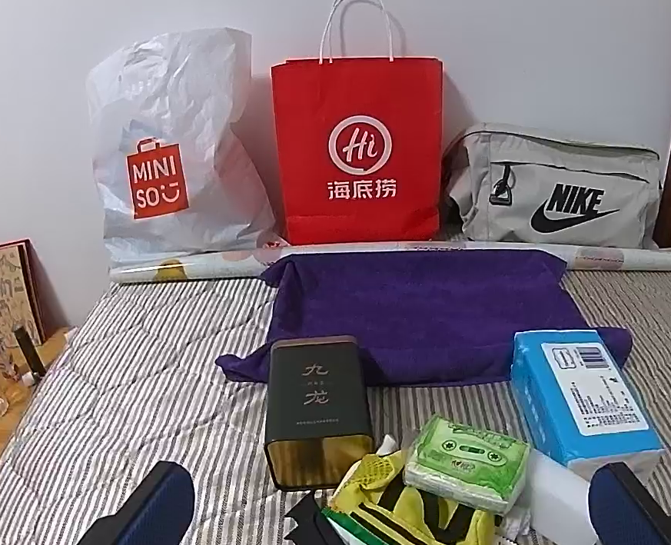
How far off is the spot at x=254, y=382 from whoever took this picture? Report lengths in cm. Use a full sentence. In camera coordinates, the spot at x=254, y=382 has a depth of 46.7 cm.
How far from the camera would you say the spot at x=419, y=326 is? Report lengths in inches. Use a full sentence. The spot at x=419, y=326 lies at roughly 20.6 in from the camera.
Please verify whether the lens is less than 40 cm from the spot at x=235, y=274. no
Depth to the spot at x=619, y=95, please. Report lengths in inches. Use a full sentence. The estimated depth of the spot at x=619, y=95 from the camera is 27.2 in.
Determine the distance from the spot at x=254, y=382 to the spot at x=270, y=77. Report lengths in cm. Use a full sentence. From the spot at x=254, y=382 to the spot at x=270, y=77 it is 47.1 cm.
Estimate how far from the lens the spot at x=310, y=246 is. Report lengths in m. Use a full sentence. The depth of the spot at x=310, y=246 is 0.645 m.
